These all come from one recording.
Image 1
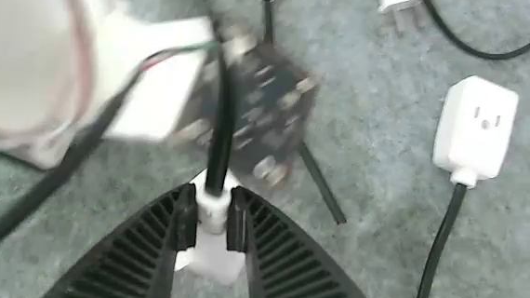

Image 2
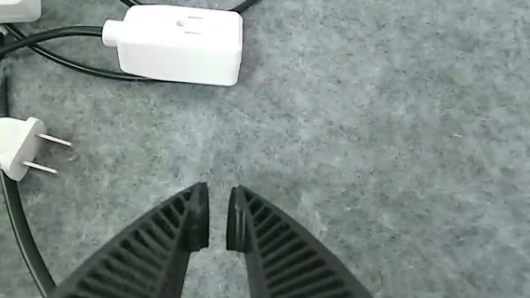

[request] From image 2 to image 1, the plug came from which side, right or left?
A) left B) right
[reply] A)
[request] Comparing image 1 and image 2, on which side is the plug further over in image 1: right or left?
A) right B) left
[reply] A)
